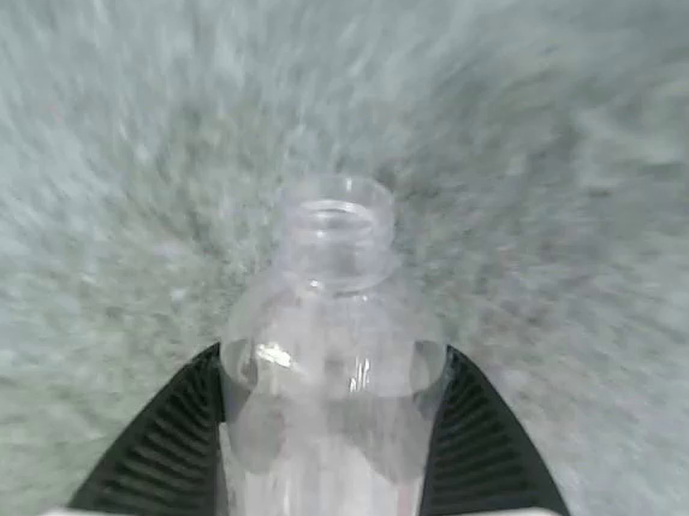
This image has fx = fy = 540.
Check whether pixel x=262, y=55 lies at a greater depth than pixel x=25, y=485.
no
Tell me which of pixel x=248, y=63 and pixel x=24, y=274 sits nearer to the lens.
pixel x=248, y=63
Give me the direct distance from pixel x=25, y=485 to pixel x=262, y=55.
16.7 cm
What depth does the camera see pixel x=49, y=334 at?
16.5 cm
